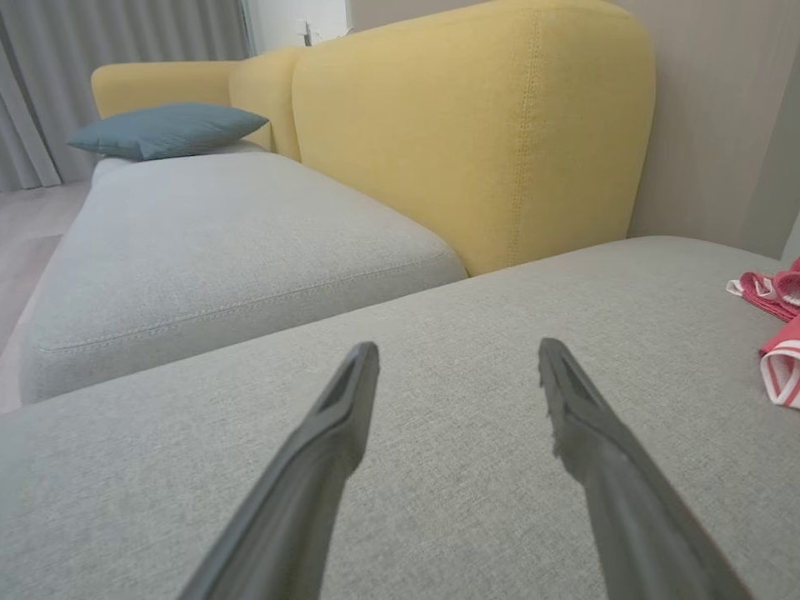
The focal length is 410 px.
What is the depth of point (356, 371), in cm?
9.1
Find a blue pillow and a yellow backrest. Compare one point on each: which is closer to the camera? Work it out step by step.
Blue pillow: pixel (169, 130), depth ~ 126.1 cm
Yellow backrest: pixel (473, 109), depth ~ 59.1 cm
Comparison: 59.1 < 126.1
Closer: yellow backrest
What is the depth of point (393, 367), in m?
0.29
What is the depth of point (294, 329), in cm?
35.3
